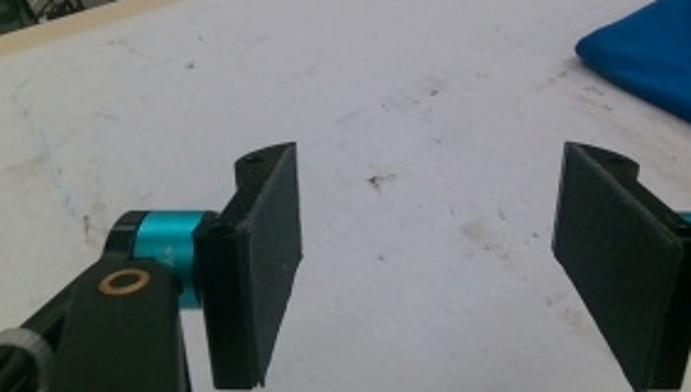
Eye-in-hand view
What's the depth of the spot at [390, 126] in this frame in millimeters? around 271 mm
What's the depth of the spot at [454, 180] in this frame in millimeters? around 240 mm
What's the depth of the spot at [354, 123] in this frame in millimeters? around 275 mm
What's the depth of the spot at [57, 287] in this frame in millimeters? around 216 mm
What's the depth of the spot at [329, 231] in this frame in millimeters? around 224 mm
